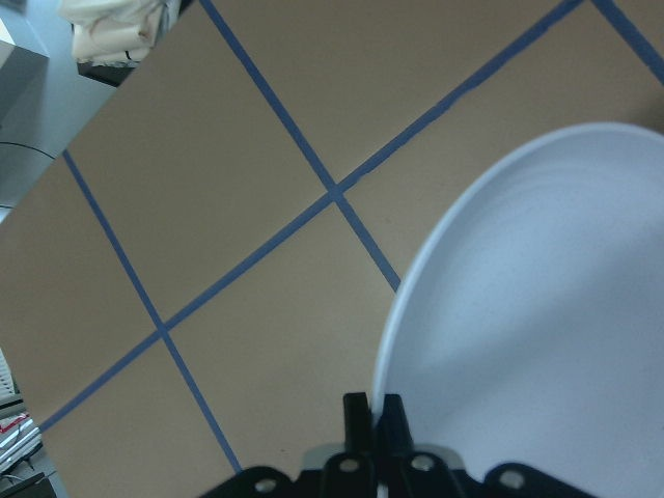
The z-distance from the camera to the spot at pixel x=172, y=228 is 48.6 cm.
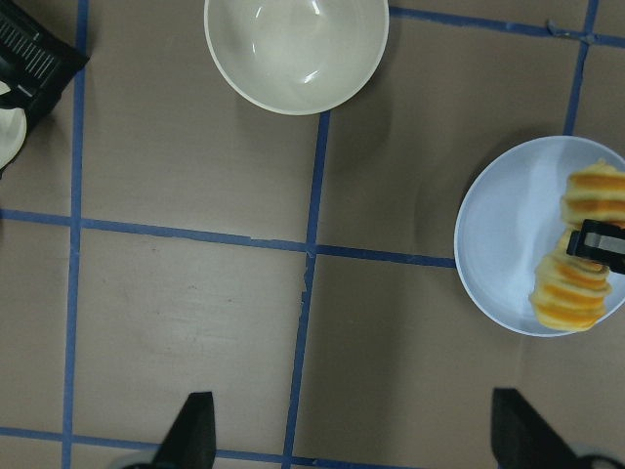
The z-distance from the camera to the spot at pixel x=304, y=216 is 46.4 cm.
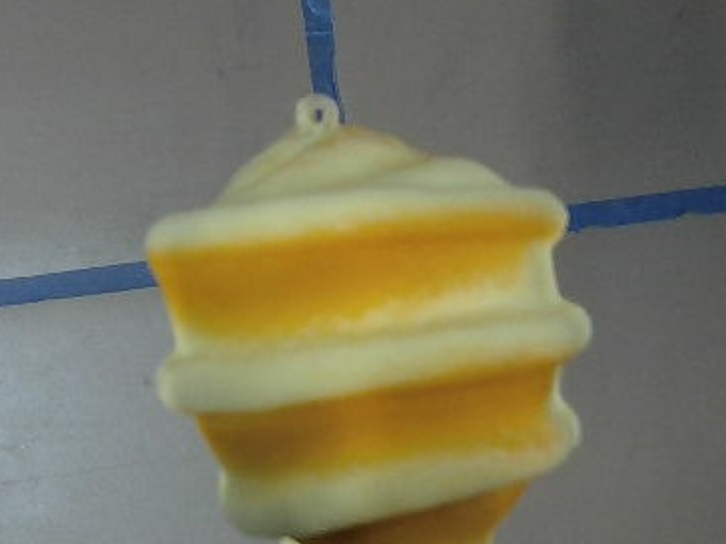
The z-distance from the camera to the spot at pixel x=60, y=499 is 35.5 cm.
